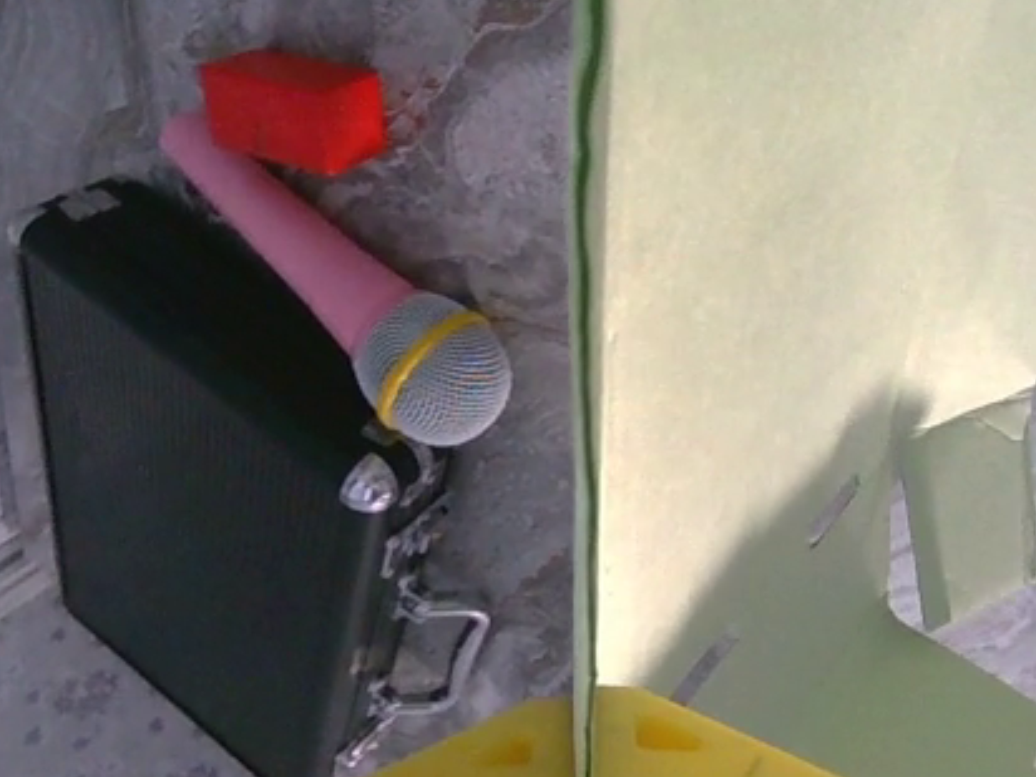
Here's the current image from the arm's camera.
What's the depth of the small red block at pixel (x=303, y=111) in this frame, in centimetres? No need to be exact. Around 33 centimetres
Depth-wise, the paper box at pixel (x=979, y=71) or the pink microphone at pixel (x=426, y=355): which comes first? The paper box
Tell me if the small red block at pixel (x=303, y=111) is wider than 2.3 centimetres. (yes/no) Yes
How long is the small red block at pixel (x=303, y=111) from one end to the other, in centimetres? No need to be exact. Around 7 centimetres
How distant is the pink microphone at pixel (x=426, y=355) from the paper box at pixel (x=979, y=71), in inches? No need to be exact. Around 8 inches
